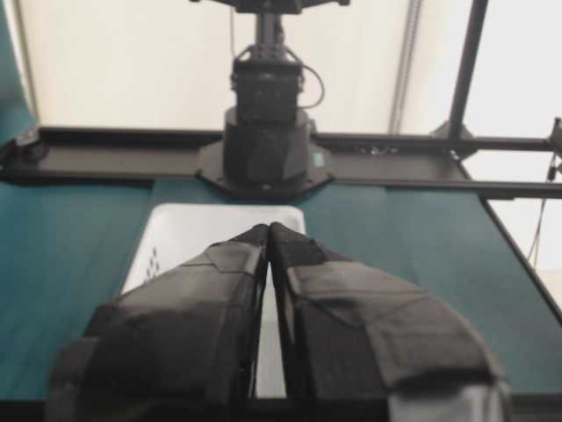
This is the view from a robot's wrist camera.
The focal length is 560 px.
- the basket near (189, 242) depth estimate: 51.1cm
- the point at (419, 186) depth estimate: 75.9cm
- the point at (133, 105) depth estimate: 133.0cm
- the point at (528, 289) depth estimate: 58.4cm
